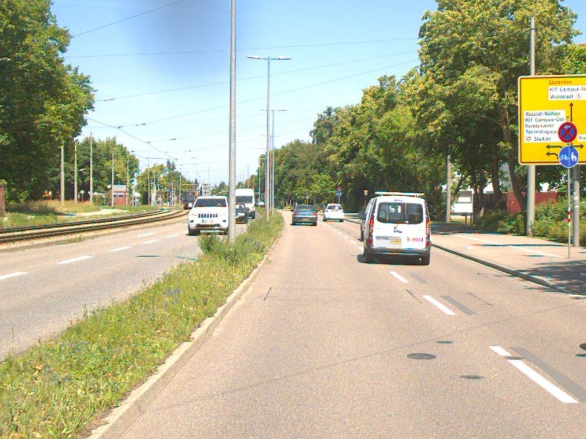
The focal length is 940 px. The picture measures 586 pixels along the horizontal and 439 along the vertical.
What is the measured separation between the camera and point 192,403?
7.03 metres

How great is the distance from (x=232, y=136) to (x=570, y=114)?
15243mm

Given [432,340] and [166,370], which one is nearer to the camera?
[166,370]

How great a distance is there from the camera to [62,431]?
5.50 m

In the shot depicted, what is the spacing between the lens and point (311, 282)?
17844mm

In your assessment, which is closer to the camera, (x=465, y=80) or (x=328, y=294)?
(x=328, y=294)

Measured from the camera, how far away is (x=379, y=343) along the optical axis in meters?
10.3

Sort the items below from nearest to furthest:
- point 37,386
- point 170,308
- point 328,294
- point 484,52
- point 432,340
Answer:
point 37,386 → point 432,340 → point 170,308 → point 328,294 → point 484,52

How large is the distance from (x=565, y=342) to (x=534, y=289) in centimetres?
703

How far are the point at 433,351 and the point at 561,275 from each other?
36.1 ft

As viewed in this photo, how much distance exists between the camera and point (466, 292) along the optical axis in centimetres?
1640

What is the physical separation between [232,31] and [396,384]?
15.0m

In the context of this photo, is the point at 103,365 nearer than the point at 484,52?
Yes

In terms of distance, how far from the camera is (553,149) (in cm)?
3213

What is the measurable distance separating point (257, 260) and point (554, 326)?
10.7 metres

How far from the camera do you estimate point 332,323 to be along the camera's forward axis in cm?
1166

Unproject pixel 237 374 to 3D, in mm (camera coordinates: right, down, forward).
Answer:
(-480, 1292, 8267)

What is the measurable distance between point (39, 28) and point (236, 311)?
6524cm

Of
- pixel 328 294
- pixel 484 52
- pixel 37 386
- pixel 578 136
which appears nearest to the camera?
pixel 37 386

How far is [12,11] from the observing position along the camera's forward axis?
72.7 metres

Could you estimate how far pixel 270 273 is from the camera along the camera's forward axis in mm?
19690

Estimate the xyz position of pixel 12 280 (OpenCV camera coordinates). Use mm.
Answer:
(-5259, 1082, 18040)

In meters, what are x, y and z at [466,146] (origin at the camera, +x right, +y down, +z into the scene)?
(9.82, -3.89, 52.22)
